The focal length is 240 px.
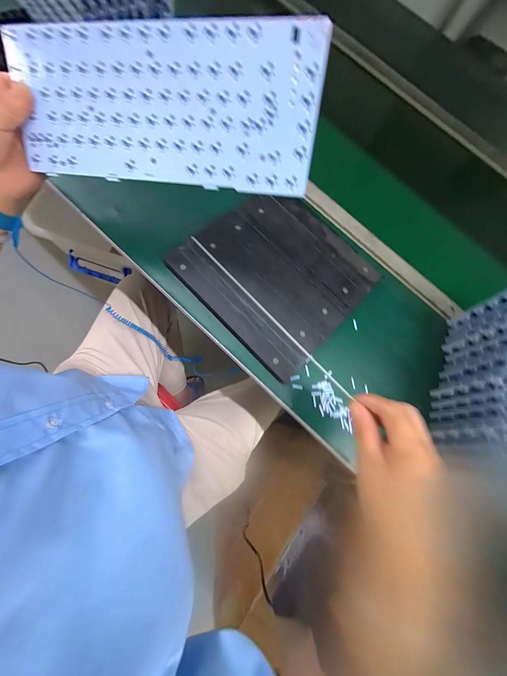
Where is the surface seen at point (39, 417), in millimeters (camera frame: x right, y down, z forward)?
(-180, 67, 202)

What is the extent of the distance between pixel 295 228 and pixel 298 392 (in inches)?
10.99

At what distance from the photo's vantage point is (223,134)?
228mm

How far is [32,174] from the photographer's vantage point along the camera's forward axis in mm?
281

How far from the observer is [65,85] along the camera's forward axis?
0.780 ft

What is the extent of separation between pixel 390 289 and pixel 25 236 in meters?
1.401

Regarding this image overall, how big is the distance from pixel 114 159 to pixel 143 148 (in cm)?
3.5

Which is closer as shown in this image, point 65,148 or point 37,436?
point 37,436

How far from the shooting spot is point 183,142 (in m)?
0.235

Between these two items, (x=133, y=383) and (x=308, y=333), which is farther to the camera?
(x=133, y=383)

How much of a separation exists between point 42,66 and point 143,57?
0.372 feet

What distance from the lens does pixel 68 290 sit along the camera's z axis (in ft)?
3.943

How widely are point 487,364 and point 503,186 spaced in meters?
0.725

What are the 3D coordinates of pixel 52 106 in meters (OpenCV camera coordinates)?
(-0.210, -0.241, 0.251)

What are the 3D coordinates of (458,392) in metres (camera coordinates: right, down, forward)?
(0.265, 0.070, 0.311)

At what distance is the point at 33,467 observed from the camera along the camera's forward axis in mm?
172

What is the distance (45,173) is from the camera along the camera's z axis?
0.905 feet

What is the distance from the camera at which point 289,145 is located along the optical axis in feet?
0.718

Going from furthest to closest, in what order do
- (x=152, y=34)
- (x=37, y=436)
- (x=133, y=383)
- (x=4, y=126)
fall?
1. (x=133, y=383)
2. (x=4, y=126)
3. (x=152, y=34)
4. (x=37, y=436)

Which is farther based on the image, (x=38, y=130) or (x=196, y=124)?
(x=38, y=130)

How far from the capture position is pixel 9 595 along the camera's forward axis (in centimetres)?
12.3

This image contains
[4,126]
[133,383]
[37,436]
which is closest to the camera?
[37,436]

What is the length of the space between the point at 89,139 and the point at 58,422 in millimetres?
283
